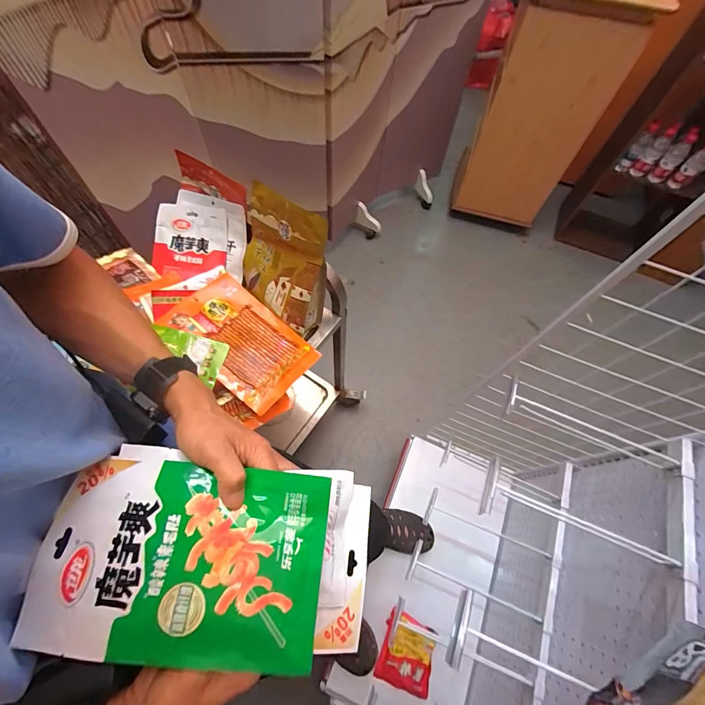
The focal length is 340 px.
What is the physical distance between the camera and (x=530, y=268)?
1.709m

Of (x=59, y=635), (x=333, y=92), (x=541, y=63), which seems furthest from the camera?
(x=541, y=63)

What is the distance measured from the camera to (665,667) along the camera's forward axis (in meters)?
0.311

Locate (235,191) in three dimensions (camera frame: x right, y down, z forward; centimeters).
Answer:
(-22.8, -31.4, 66.8)

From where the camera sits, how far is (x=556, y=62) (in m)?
1.173

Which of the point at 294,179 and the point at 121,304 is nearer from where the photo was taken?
the point at 121,304

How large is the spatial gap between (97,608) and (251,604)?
0.409ft

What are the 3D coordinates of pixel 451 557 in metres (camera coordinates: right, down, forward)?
(0.309, 0.643, 1.074)

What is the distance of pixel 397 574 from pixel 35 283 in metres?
1.088

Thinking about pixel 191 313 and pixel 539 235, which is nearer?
pixel 191 313

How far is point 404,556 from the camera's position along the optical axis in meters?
1.039

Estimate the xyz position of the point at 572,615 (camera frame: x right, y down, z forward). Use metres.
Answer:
(0.456, 0.544, 0.709)

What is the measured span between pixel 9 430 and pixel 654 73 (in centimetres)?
231.5

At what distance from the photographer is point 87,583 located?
28.7 centimetres

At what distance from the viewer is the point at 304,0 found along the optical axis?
2.837ft

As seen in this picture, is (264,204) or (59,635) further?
(264,204)

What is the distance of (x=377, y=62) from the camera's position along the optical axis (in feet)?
3.822

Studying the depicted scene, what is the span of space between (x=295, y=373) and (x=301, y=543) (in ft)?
1.223

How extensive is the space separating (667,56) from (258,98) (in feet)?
5.433

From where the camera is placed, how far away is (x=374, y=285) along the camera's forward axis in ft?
5.494

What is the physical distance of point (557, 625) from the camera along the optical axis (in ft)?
2.358

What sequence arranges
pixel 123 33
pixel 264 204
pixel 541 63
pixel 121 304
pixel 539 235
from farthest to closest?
1. pixel 539 235
2. pixel 541 63
3. pixel 123 33
4. pixel 264 204
5. pixel 121 304

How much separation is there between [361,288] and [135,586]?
1.483 metres
